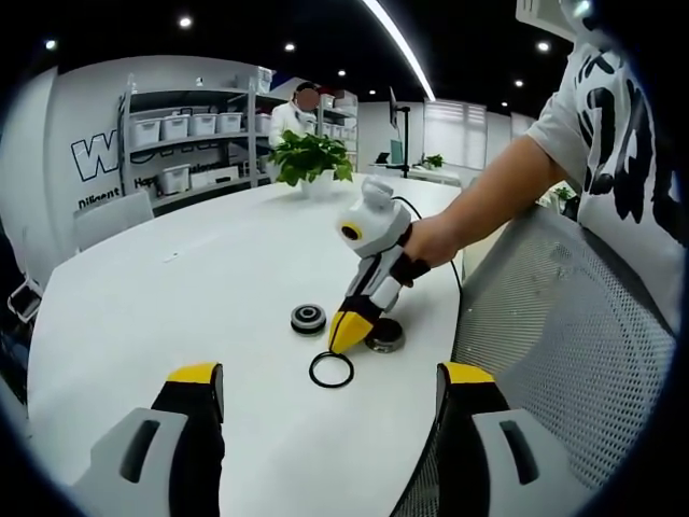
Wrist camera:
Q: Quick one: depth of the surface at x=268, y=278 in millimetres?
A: 370 millimetres
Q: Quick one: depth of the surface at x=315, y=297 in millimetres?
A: 328 millimetres
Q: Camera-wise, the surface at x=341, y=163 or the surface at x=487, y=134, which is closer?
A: The surface at x=341, y=163
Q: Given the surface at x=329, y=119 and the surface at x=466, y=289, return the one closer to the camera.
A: The surface at x=466, y=289
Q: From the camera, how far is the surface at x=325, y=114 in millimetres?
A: 3614 millimetres
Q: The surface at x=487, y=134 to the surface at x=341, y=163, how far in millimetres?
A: 5188 millimetres
